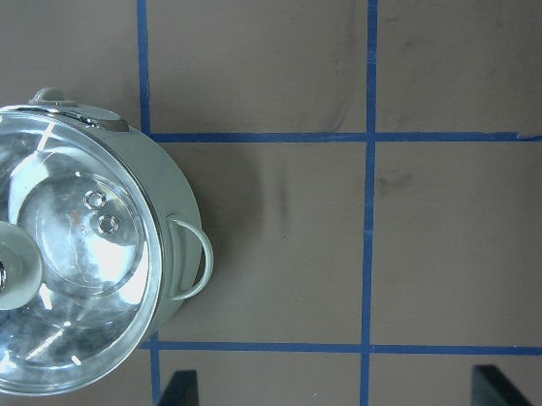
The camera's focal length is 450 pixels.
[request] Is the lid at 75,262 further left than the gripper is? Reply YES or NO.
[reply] YES
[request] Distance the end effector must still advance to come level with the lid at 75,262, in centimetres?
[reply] 28.9
